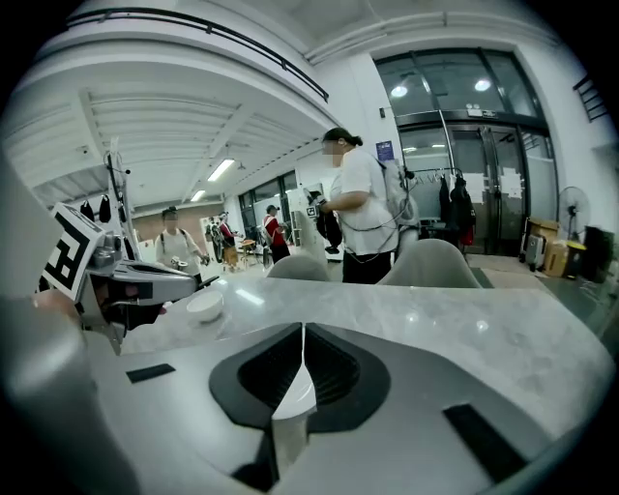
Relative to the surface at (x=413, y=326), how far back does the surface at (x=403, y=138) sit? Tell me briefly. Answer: 1.87m farther.
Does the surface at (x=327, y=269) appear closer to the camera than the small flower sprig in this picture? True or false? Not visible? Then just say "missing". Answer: missing
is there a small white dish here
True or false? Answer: True.
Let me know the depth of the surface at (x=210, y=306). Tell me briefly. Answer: It's roughly 0.30m from the lens.
